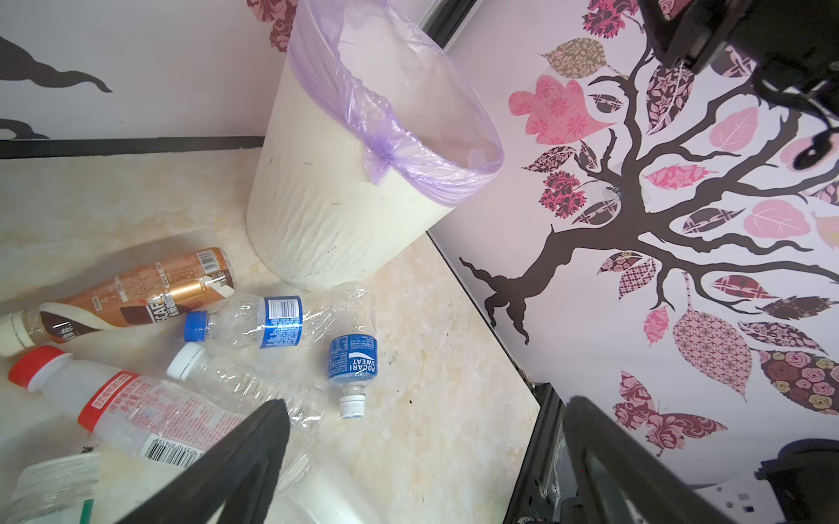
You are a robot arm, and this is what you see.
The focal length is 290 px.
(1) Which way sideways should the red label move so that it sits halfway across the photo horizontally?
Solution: right
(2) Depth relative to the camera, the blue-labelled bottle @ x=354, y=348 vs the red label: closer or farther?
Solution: farther
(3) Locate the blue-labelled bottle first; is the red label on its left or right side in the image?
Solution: left
